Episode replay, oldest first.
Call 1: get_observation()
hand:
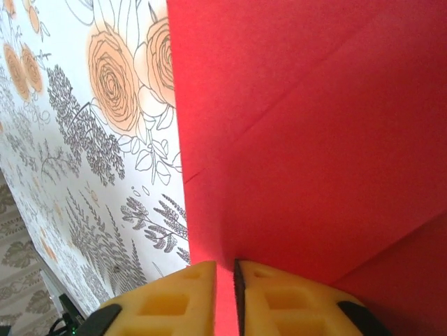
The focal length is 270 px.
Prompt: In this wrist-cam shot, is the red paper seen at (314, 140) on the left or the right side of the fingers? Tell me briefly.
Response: Right, I think.

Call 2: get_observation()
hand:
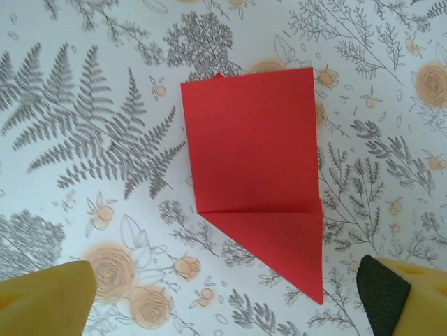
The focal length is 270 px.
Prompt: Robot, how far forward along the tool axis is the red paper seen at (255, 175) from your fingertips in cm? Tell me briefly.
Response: 12.3 centimeters ahead.

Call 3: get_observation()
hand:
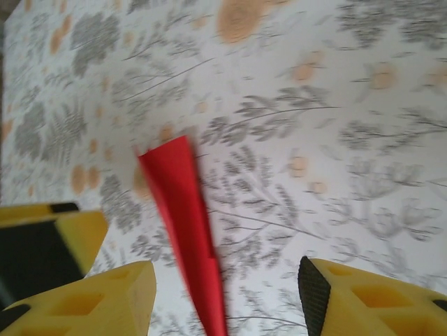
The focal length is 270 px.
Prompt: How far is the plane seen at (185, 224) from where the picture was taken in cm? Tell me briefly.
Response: 23.0 centimeters from the camera.

